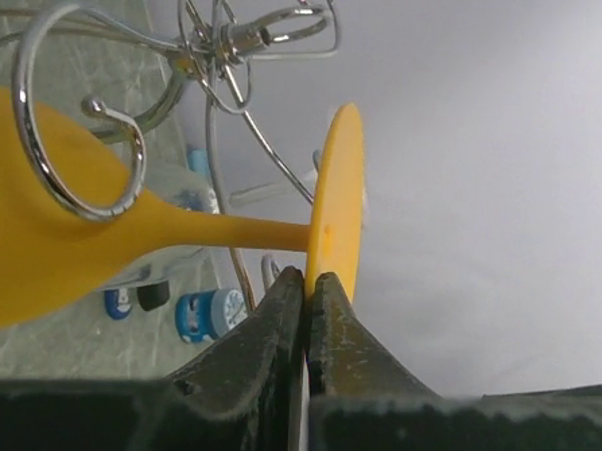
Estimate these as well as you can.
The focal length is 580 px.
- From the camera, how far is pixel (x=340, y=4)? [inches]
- 29.8 inches
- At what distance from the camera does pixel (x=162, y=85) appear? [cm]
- 79.4 centimetres
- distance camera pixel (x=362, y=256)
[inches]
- 32.9 inches
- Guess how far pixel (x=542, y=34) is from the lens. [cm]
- 68.7 centimetres
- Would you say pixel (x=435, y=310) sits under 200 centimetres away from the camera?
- yes
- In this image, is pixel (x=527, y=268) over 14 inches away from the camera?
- yes
